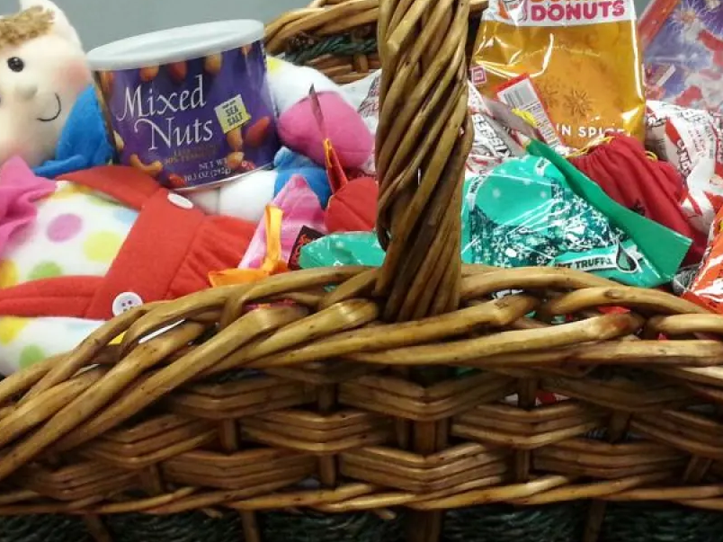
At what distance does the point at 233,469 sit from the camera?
437mm

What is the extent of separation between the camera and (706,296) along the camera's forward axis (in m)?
0.49

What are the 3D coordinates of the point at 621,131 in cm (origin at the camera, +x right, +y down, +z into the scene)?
(20, -11, 69)

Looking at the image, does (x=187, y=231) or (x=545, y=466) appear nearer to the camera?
(x=545, y=466)

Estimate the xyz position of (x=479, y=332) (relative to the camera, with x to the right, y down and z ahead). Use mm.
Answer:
(51, 26, 394)

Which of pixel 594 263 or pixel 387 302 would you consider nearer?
pixel 387 302

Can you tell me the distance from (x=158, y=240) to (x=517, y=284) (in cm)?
25

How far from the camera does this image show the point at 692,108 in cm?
72

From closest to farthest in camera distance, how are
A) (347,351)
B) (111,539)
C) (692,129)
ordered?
(347,351) → (111,539) → (692,129)

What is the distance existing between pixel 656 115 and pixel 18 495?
0.51m

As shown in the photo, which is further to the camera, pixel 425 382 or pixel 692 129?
pixel 692 129

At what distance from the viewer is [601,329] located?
1.25 feet

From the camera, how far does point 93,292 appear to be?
0.54 meters

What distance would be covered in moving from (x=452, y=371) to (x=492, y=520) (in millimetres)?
91

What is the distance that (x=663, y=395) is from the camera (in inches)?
16.0

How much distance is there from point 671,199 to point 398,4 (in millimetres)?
310

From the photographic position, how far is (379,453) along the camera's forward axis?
17.0 inches

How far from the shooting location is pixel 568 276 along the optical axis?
1.30 ft

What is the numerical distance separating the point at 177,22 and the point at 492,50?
0.61m

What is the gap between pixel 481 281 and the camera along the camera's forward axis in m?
0.40

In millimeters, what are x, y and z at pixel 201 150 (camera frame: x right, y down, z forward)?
(-108, -82, 610)

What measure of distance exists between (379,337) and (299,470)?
0.32 feet

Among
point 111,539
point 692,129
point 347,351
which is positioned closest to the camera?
point 347,351
